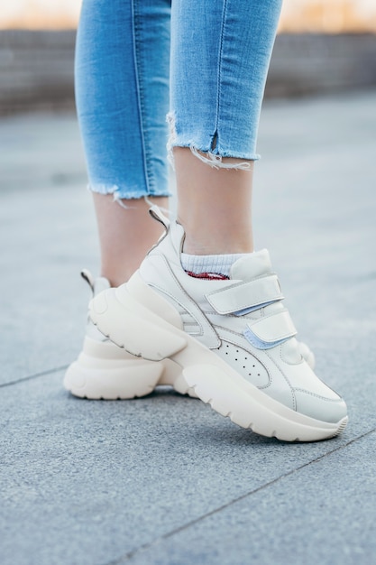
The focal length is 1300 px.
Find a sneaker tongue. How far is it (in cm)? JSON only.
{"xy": [251, 265], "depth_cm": 124.0}
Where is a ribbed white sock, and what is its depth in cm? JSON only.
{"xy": [209, 263], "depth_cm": 125.3}
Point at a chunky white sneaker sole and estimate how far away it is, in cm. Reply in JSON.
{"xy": [197, 364], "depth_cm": 125.5}
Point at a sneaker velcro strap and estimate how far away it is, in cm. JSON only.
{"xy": [246, 295], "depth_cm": 123.7}
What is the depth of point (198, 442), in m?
1.23
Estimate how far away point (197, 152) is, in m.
1.24
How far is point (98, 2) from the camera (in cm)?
139.3
